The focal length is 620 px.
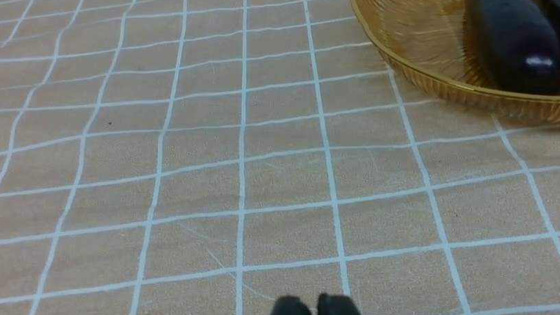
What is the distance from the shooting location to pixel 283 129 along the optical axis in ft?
1.225

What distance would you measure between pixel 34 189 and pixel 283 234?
0.152 m

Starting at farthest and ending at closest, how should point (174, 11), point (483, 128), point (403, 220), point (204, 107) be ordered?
1. point (174, 11)
2. point (204, 107)
3. point (483, 128)
4. point (403, 220)

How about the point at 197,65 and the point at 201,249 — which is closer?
the point at 201,249

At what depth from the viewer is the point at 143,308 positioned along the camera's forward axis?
283mm

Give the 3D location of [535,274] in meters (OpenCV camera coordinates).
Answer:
(0.111, 0.051, 0.267)

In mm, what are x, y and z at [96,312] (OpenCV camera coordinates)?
(-84, 71, 285)

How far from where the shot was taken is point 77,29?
1.692ft

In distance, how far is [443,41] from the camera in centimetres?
42.4

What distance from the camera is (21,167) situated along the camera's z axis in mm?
377

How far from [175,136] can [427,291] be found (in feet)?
0.609

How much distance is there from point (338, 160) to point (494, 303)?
120 mm

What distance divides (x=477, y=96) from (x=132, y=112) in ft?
0.705

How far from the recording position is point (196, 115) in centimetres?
39.7

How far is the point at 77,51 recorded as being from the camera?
48.5cm

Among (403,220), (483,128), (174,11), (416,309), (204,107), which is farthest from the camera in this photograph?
(174,11)

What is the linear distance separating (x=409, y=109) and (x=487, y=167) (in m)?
0.067

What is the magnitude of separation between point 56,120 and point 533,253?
30.0cm

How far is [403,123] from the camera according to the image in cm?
36.4

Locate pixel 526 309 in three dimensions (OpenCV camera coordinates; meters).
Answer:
(0.102, 0.063, 0.253)

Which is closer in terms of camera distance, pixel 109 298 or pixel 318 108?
pixel 109 298

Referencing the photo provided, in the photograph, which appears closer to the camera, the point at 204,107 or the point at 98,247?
the point at 98,247

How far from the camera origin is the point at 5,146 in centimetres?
39.6
